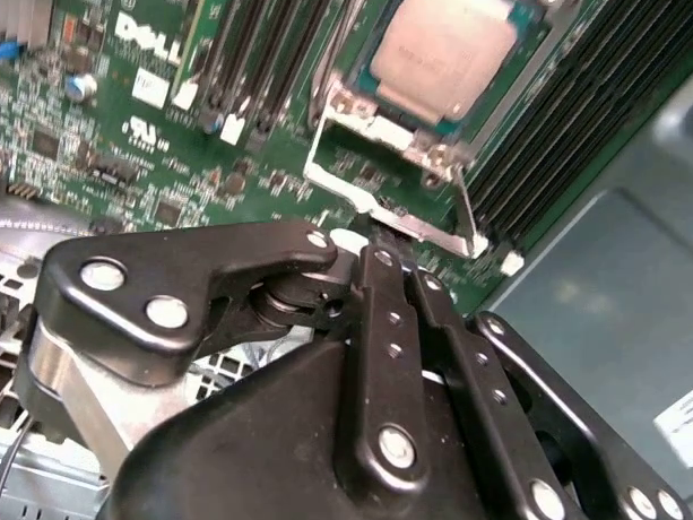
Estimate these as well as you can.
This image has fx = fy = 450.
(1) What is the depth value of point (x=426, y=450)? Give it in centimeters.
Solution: 6.5 centimeters.
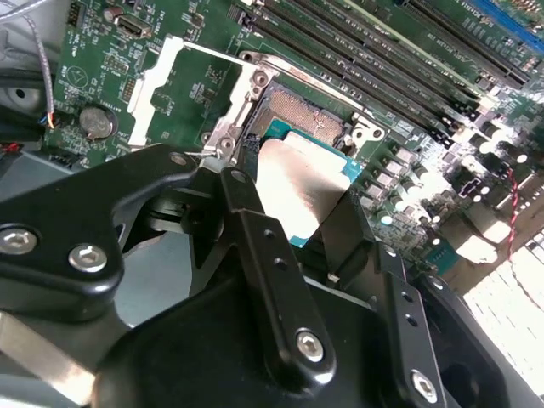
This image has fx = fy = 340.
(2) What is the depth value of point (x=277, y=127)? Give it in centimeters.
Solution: 13.8 centimeters.
